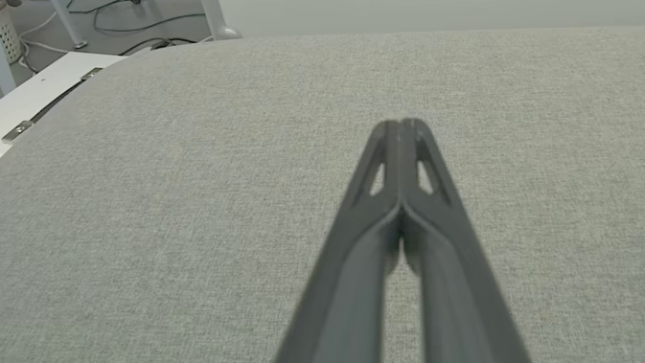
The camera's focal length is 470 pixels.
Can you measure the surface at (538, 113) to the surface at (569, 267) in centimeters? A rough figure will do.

Approximately 12 cm.

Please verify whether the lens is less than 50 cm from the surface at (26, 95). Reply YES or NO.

NO

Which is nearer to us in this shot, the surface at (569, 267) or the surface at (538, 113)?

That's the surface at (569, 267).

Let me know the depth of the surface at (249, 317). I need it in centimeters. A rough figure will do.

Its depth is about 25 cm.

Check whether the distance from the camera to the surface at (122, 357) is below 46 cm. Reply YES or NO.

YES

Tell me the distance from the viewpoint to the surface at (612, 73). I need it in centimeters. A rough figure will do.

Its depth is about 33 cm.

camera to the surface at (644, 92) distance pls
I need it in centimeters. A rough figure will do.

31 cm, roughly.

